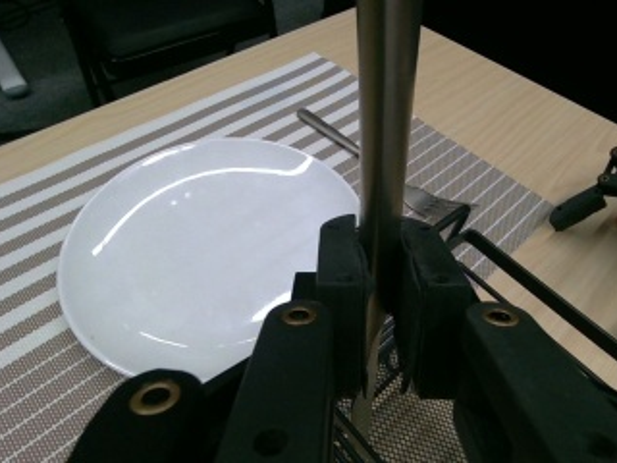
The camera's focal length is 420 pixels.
[request] What's the distance to the spot at pixel (400, 423) from the camera position in metres?
[reply] 0.226 meters.
[request] Report the depth value at the spot at pixel (207, 355). I need it in metres.
[reply] 0.241 meters.
[request] What's the camera's distance to the spot at pixel (105, 317) in metres?
[reply] 0.254 meters.
[request] Is the spot at pixel (203, 217) at less than 0.7 meters from the camera? Return a boolean.
[reply] True
[request] What is the depth value of the spot at pixel (132, 323) in metres?
[reply] 0.255 meters.
[request] What depth does the camera see the spot at pixel (62, 247) at in metres?
[reply] 0.275 meters.
[request] Estimate how far from the lens the spot at pixel (174, 218) is. I need it in metres.
[reply] 0.306 meters.
